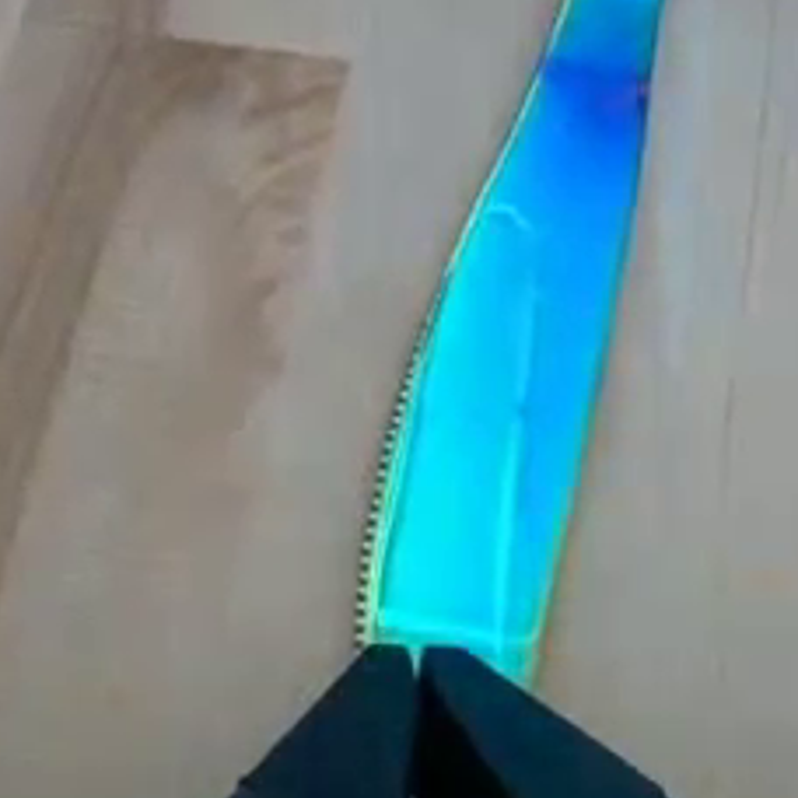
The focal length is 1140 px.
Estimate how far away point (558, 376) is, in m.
0.11
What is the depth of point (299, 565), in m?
0.11
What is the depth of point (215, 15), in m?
0.13
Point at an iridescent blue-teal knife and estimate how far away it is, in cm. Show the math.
Position in the image: (505, 428)
Opposite edges: (459, 242), (622, 281)
Apparent size = √((622 - 459)² + (281 - 242)²) = 168 px
Physical size ≈ 1.7 cm
Depth = focal length · physical size / apparent size = 1140 · 1.7 / 168 = 11.5 cm
